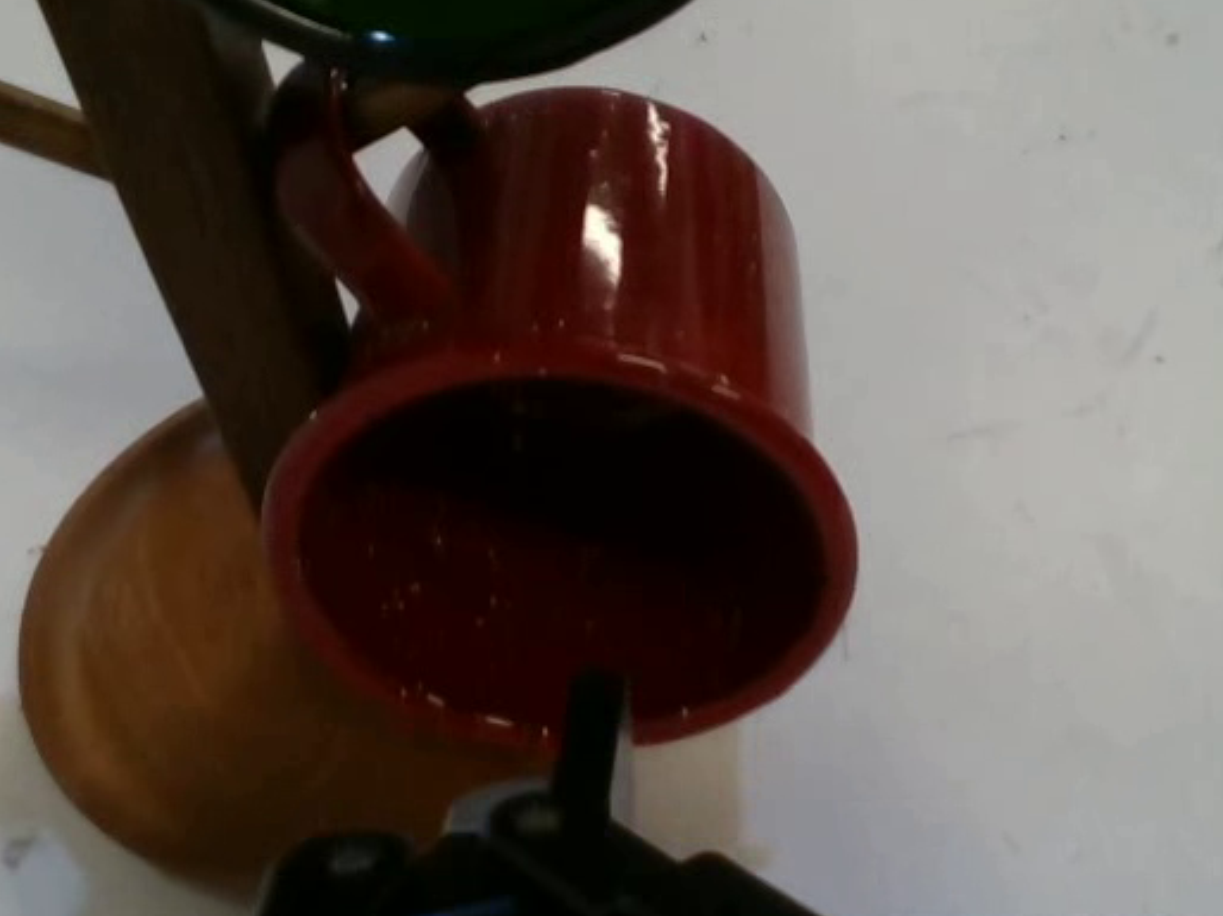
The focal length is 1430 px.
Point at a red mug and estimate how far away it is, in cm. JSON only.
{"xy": [562, 474], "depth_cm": 31.7}
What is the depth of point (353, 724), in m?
0.313
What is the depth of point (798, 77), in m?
0.482
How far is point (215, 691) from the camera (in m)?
0.323
